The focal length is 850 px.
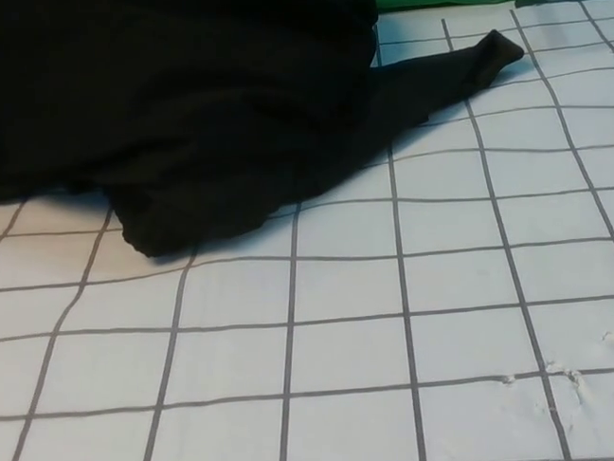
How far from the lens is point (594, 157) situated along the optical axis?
0.43 m

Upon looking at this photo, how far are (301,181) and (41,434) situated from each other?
0.541 ft

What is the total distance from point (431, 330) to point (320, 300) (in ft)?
0.17

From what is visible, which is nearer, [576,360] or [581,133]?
[576,360]

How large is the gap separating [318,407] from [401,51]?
0.31m

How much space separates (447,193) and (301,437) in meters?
0.16

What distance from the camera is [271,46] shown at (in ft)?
1.39

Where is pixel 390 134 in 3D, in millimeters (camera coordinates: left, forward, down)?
(-45, 454, -51)

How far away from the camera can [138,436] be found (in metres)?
0.31

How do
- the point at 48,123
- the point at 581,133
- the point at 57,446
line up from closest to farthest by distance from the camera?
the point at 57,446 → the point at 48,123 → the point at 581,133

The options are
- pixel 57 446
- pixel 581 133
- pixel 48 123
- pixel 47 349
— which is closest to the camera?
pixel 57 446

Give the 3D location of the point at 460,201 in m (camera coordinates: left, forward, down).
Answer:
(-0.074, 0.408, -0.014)

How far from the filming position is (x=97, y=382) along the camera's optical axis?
33.6cm

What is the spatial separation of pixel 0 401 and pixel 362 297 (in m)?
0.14

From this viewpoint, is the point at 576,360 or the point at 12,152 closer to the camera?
the point at 576,360

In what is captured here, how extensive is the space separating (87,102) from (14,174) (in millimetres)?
68

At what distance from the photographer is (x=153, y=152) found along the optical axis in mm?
375

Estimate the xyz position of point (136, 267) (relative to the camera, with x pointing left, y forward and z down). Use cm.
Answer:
(7.6, 39.4, 1.7)

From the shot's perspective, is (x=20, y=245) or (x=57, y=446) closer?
(x=57, y=446)

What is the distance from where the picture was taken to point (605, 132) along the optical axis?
17.49 inches

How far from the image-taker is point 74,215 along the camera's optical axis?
436 millimetres

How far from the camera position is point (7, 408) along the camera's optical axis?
33.1 centimetres

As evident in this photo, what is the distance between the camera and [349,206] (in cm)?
41.4
